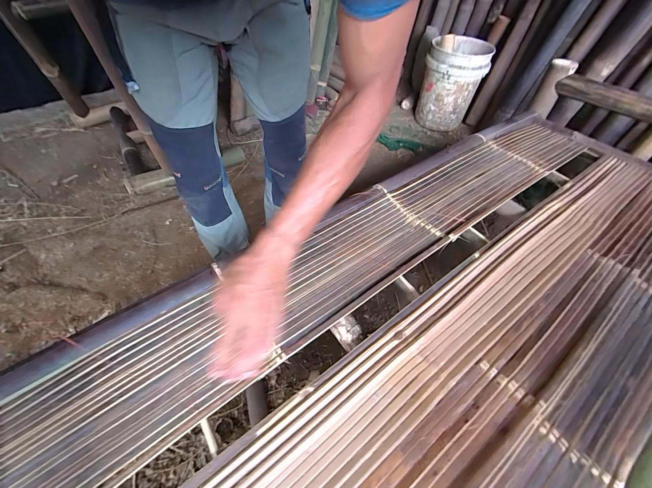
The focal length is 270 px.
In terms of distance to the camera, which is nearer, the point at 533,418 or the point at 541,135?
the point at 533,418

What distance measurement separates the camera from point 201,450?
651 millimetres

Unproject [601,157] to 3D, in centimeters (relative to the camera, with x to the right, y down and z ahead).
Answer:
(83.6, -26.4, 83.2)

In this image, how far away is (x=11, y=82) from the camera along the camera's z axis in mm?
1388

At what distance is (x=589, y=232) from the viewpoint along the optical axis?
62.9 cm

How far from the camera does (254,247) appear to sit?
340 millimetres

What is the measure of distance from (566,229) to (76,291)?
1398 mm

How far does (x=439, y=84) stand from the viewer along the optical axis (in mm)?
1332

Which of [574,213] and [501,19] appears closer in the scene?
[574,213]

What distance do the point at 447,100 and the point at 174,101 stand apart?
52.26 inches

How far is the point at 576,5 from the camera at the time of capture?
101.6 cm

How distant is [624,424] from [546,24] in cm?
146.0

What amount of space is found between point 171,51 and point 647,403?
0.926 m

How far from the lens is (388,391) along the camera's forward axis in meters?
0.411

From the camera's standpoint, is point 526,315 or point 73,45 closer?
point 526,315

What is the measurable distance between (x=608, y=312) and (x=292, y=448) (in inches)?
23.24

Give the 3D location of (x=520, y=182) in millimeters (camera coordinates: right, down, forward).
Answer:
(520, -166, 734)

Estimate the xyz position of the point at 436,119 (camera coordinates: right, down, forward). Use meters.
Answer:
(0.584, -0.659, 1.450)

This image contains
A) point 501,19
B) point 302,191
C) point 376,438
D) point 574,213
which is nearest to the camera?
point 302,191

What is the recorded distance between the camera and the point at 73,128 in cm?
134.6

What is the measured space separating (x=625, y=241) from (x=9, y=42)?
8.440 feet

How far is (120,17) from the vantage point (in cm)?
41.7

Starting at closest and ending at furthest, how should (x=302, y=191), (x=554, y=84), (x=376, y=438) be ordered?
1. (x=302, y=191)
2. (x=376, y=438)
3. (x=554, y=84)
